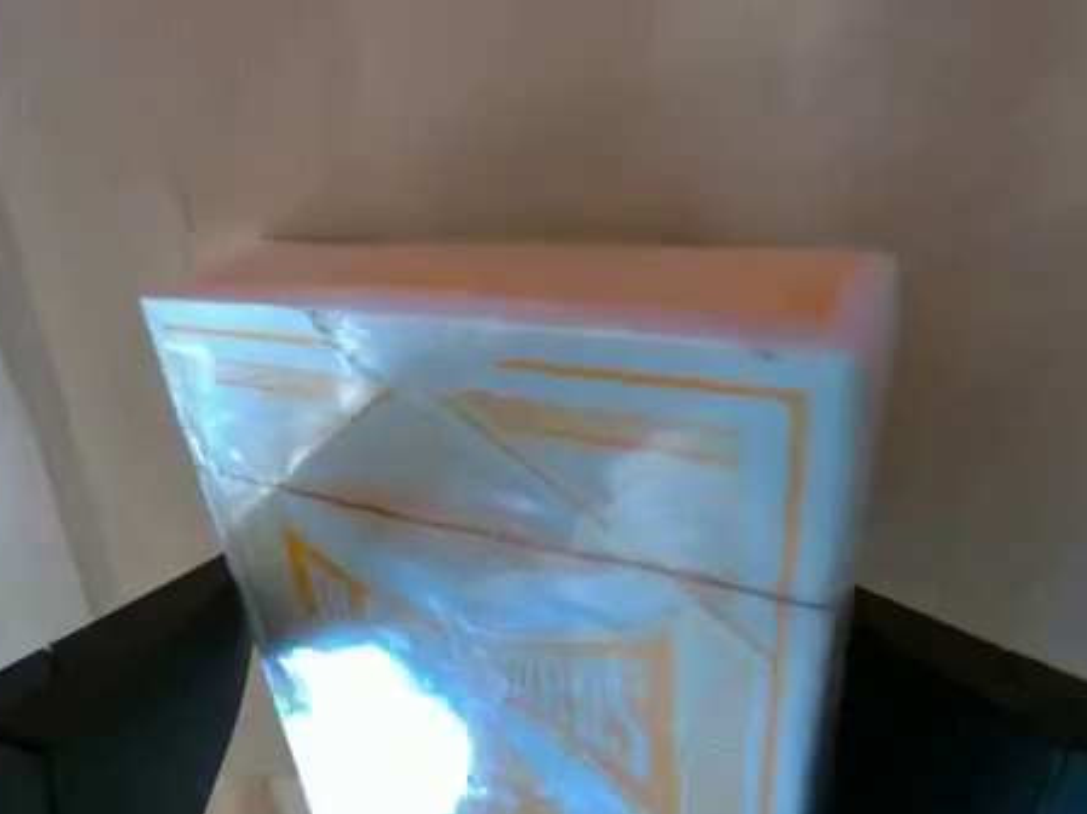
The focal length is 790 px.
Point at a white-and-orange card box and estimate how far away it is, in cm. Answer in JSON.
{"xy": [528, 437], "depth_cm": 6.9}
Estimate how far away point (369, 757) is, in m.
0.098
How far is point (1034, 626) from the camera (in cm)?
10.5
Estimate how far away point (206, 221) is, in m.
0.090
